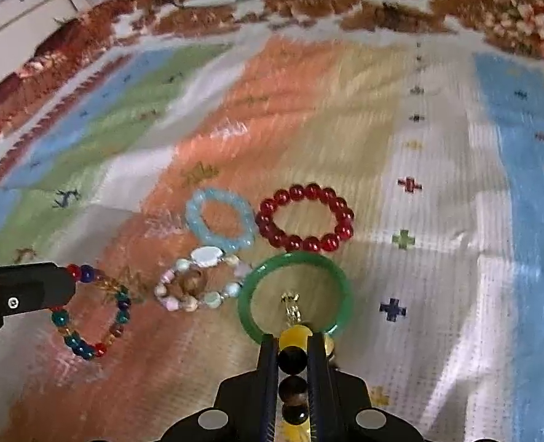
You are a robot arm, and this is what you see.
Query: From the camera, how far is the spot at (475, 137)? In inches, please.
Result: It's roughly 12.5 inches from the lens.
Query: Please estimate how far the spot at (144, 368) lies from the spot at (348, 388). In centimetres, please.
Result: Best guess: 17.0 centimetres.
